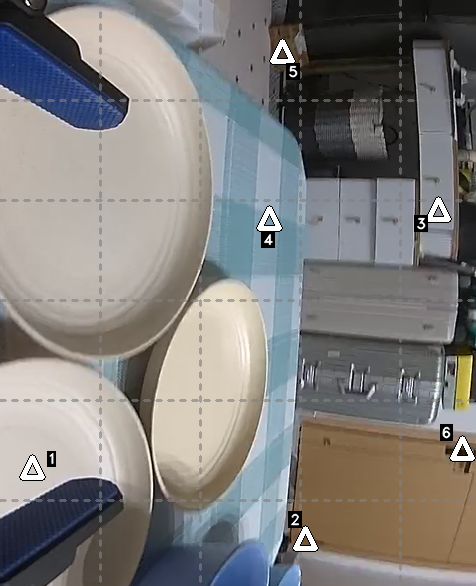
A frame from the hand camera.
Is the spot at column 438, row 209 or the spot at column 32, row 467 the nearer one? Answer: The spot at column 32, row 467 sits closer.
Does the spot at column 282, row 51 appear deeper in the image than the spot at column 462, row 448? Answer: no
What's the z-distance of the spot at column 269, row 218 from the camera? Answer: Somewhere near 0.55 meters.
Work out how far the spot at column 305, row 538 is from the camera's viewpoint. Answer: Close to 2.94 meters.
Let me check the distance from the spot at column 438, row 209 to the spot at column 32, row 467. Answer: The distance is about 1.96 meters.
